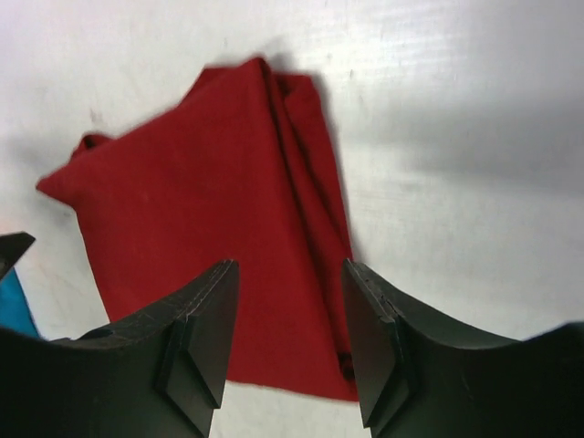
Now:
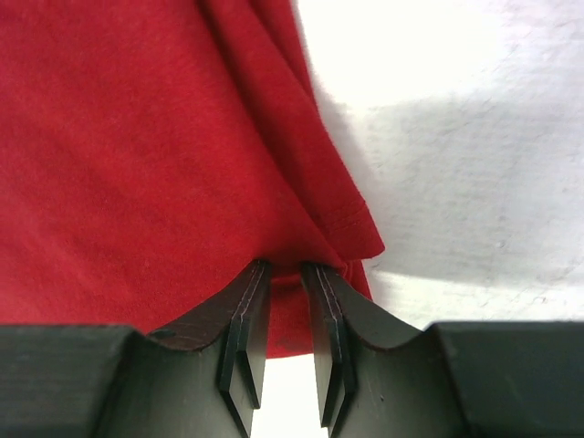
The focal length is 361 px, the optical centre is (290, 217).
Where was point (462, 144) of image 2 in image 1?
[439, 262]
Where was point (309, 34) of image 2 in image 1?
[355, 202]
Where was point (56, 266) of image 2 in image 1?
hidden
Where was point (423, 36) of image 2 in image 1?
[414, 210]
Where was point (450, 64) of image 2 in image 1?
[428, 223]
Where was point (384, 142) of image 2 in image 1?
[397, 257]
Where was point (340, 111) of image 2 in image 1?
[372, 240]
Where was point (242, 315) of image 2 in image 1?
on the gripper
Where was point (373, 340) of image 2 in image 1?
on the gripper
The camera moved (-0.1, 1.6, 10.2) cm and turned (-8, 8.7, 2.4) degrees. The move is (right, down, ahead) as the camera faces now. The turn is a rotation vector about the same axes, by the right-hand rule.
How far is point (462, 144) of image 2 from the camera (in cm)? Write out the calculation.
In image 1: (439, 262)
Lens distortion: small
Without the rotation = (439, 262) rotated by (8, -8.7, -2.4) degrees = (378, 206)
Parallax in x = 378 - 462 = -84 px
Pixels from centre = 378 - 290 = 88 px
Depth = (focal length * move right - pixels from centre * move ahead) / parallax = (361 * (-0.1) - 88 * 10.2) / (-84) = (-36.1 - 897.6) / (-84) = -933.7 / (-84) = 11.1 cm
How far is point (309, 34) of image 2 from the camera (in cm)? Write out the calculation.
In image 1: (355, 202)
Lens distortion: small
Without the rotation = (355, 202) rotated by (8, -8.7, -2.4) degrees = (298, 150)
Parallax in y = 150 - 34 = 116 px
Pixels from centre = 150 - 217 = -67 px
Depth = (focal length * move down - pixels from centre * move ahead) / parallax = (361 * 1.6 - (-67) * 10.2) / 116 = (577.6 - (-683.4)) / 116 = 1261 / 116 = 10.9 cm
